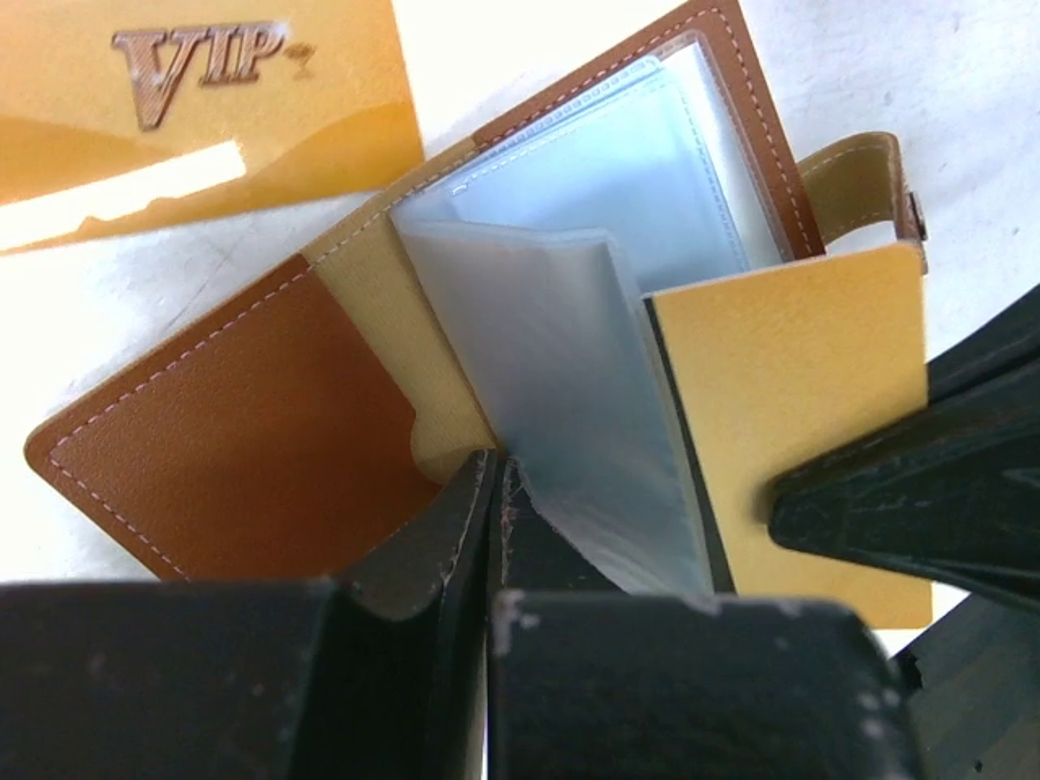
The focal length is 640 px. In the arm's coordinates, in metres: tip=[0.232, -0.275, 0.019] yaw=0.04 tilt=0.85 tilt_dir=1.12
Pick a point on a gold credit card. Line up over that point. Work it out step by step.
Gold credit card: pixel (153, 114)
Going straight down, the gripper lands at: (485, 465)
Error right in the picture ≈ -0.065 m
Error up in the picture ≈ 0.072 m
Picture right, in the arm's axes = (cos(yaw), sin(yaw)) = (cos(0.04), sin(0.04)) = (0.999, 0.040)
Picture up, in the arm's axes = (-sin(yaw), cos(yaw)) = (-0.040, 0.999)
Move = error right × picture right + error up × picture up = -0.065 × (0.999, 0.040) + 0.072 × (-0.040, 0.999) = (-0.068, 0.069) m
Goal = tip + move = (0.232, -0.275) + (-0.068, 0.069) = (0.164, -0.206) m
Length of the move = √((-0.068)² + 0.069²) = 0.097 m
Lined up already (within 0.02 m)? 0.097 ≥ 0.02, so no
